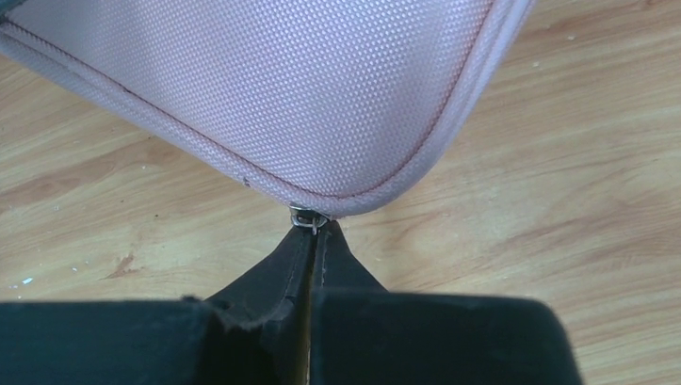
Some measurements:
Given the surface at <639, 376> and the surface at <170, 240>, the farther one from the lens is the surface at <170, 240>.
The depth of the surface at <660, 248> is 19 cm.
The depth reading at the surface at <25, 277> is 26 cm.
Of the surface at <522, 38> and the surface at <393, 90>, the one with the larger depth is the surface at <522, 38>.
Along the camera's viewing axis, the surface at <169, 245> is 24 cm out.
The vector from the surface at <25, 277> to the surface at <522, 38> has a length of 33 cm.
